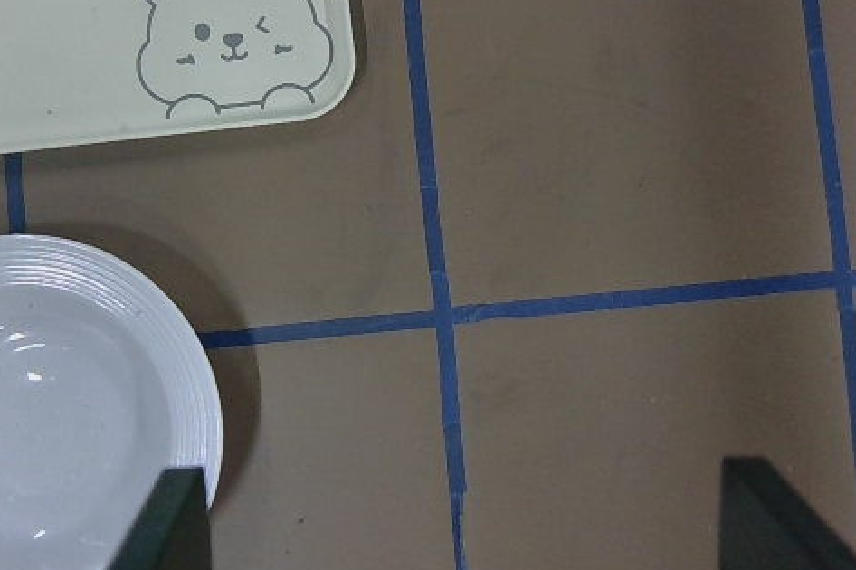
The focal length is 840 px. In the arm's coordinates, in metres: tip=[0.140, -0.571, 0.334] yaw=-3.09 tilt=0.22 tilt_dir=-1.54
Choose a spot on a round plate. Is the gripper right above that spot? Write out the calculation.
Round plate: at (4, 411)
Going straight down, the gripper lands at: (418, 335)
Error right in the picture ≈ -0.241 m
Error up in the picture ≈ -0.039 m
Picture right, in the arm's axes = (cos(yaw), sin(yaw)) = (cos(-3.09), sin(-3.09)) = (-0.999, -0.052)
Picture up, in the arm's axes = (-sin(yaw), cos(yaw)) = (0.052, -0.999)
Move = error right × picture right + error up × picture up = -0.241 × (-0.999, -0.052) + (-0.039) × (0.052, -0.999) = (0.239, 0.051) m
Target = tip + move = (0.140, -0.571) + (0.239, 0.051) = (0.379, -0.520) m
Length of the move = √(0.239² + 0.051²) = 0.244 m
Lined up (within 0.02 m)? 0.244 ≥ 0.02, so no
